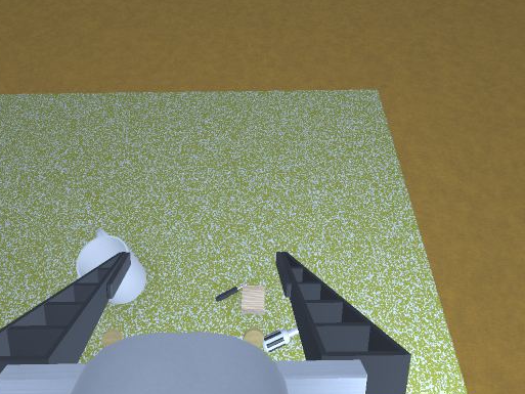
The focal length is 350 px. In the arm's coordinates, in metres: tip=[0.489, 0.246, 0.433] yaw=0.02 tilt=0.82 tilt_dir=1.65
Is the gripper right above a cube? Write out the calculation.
Cube: at (253, 300)
Going straight down, the gripper lands at: (237, 362)
Error right in the image ≈ 0.029 m
Error up in the image ≈ 0.082 m
Image right, in the arm's axes = (cos(yaw), sin(yaw)) = (cos(0.02), sin(0.02)) = (1.000, 0.020)
Image up, in the arm's axes = (-sin(yaw), cos(yaw)) = (-0.020, 1.000)
Move = error right × image right + error up × image up = 0.029 × (1.000, 0.020) + 0.082 × (-0.020, 1.000) = (0.027, 0.083) m
Target = tip + move = (0.489, 0.246) + (0.027, 0.083) = (0.516, 0.329) m
Length of the move = √(0.027² + 0.083²) = 0.087 m
Lined up (within 0.02 m)? 0.087 ≥ 0.02, so no
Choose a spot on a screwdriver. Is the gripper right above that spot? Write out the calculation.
Screwdriver: at (277, 339)
Going straight down, the gripper lands at: (237, 362)
Error right in the image ≈ 0.064 m
Error up in the image ≈ 0.028 m
Image right, in the arm's axes = (cos(yaw), sin(yaw)) = (cos(0.02), sin(0.02)) = (1.000, 0.020)
Image up, in the arm's axes = (-sin(yaw), cos(yaw)) = (-0.020, 1.000)
Move = error right × image right + error up × image up = 0.064 × (1.000, 0.020) + 0.028 × (-0.020, 1.000) = (0.063, 0.029) m
Target = tip + move = (0.489, 0.246) + (0.063, 0.029) = (0.552, 0.275) m
Length of the move = √(0.063² + 0.029²) = 0.069 m
Lined up (within 0.02 m)? 0.069 ≥ 0.02, so no
